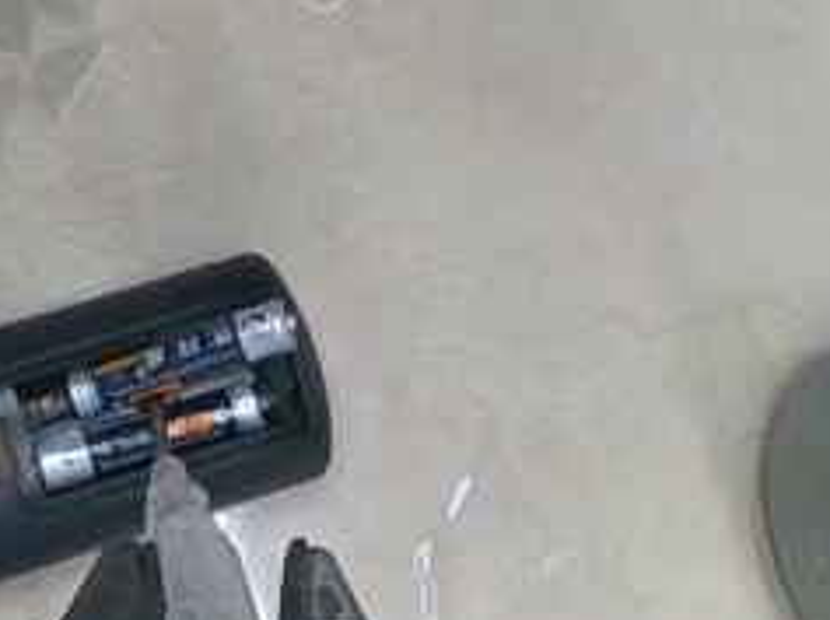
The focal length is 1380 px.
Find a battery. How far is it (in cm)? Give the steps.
Position in the image: (187, 362)
Edge pixels: (24, 420), (295, 324)
Apparent size = √((295 − 24)² + (420 − 324)²) = 288 px
True size ≈ 5.3 cm
Distance from the camera = focal length × true size ÷ apparent size = 1380 × 5.3 ÷ 288 = 25.4 cm
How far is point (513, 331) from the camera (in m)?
0.29
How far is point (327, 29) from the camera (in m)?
0.29
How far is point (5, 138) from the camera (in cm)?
27.4
